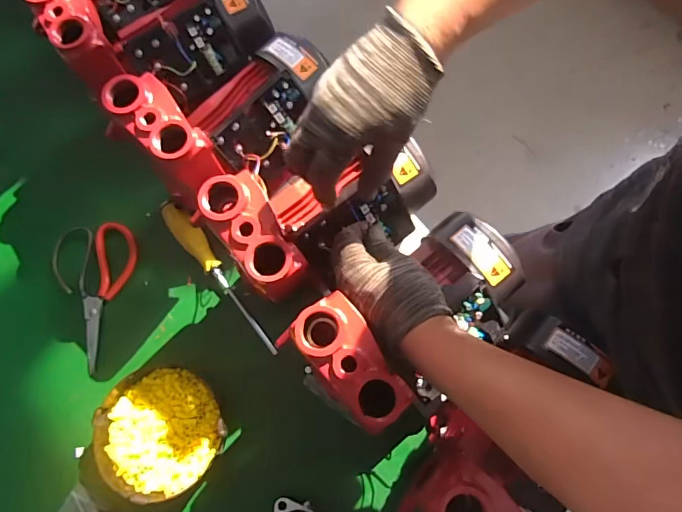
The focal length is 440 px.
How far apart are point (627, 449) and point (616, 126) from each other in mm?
1470

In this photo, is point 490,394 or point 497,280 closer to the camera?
point 490,394

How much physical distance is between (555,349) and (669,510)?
0.723 feet

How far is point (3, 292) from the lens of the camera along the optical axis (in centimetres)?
57.7

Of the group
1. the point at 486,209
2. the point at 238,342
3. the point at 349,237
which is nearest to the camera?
the point at 349,237

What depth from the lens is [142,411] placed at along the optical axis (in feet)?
1.70

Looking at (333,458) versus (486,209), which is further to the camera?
(486,209)

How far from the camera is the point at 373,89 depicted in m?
0.33

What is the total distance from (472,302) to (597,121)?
4.279 feet

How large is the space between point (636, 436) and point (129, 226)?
1.956ft

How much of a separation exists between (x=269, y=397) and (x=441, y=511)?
11.26 inches

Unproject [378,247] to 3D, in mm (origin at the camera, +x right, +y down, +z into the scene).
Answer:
(37, -9, 439)

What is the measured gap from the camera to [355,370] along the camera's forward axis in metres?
0.37

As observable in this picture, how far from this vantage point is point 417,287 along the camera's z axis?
1.264ft

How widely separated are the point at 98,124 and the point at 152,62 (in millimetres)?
145

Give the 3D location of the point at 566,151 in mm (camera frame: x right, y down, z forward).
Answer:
(719, -332, 1414)

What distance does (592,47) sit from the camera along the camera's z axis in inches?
57.46

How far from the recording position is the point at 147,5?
61.1 centimetres

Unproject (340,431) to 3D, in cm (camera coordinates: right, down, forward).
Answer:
(0.0, 21.8, 55.2)

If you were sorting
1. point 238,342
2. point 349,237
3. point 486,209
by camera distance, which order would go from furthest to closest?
point 486,209, point 238,342, point 349,237

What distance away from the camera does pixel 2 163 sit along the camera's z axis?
0.64 m

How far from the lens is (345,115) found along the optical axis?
0.33 metres
